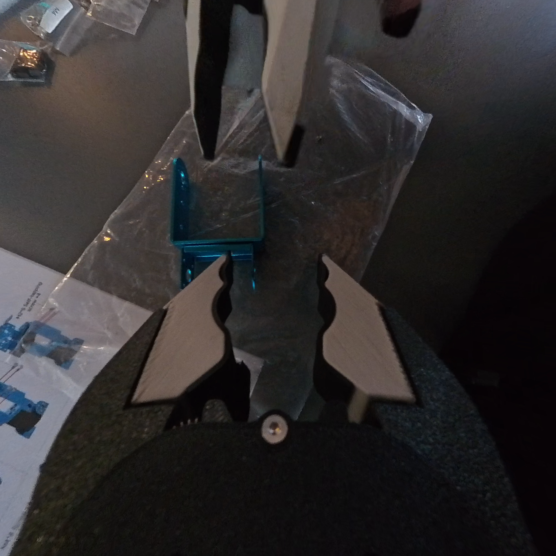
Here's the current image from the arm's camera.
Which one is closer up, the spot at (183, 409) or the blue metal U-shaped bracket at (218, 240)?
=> the spot at (183, 409)
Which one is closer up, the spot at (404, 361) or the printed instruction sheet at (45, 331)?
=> the spot at (404, 361)
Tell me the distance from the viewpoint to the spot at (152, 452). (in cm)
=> around 4.8 centimetres
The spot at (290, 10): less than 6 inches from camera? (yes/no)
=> yes
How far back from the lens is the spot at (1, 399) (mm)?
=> around 140 millimetres
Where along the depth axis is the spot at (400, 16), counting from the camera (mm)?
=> around 159 millimetres
